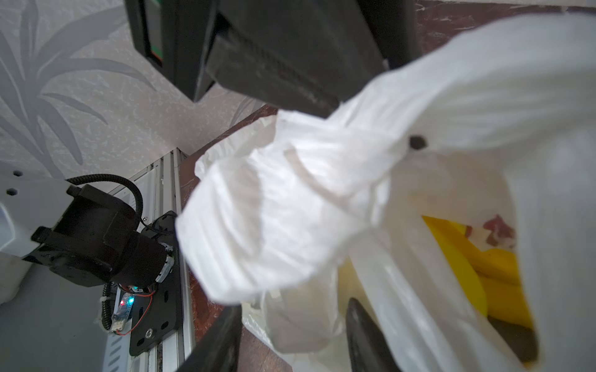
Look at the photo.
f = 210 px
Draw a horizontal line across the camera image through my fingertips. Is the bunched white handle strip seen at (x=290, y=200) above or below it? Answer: above
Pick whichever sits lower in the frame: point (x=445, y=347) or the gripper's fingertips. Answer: point (x=445, y=347)
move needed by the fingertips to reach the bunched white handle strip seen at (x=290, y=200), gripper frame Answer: left by 0.001 m / up by 0.065 m / back by 0.022 m
